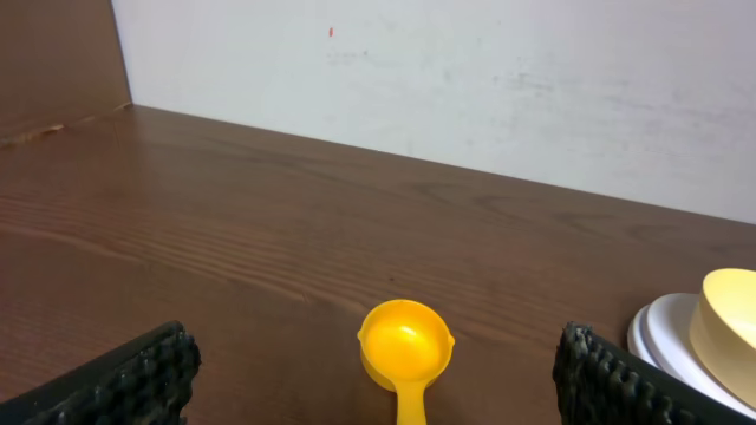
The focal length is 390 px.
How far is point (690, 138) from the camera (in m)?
0.539
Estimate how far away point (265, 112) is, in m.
0.632
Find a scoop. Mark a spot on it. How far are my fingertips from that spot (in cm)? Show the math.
Where the fingertips would meet: at (376, 348), depth: about 9.5 cm
Scoop: at (405, 338), depth: about 29.9 cm
Forward = object depth - fingertip depth = 29.9 - 9.5 = 20.4 cm
Right of the fingertips: about 2.1 cm
Down from the fingertips: about 6.4 cm
Straight-line distance = sqrt(forward^2 + right^2 + down^2) = sqrt(20.4^2 + 2.1^2 + 6.4^2) = 21.5 cm
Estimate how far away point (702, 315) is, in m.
0.270
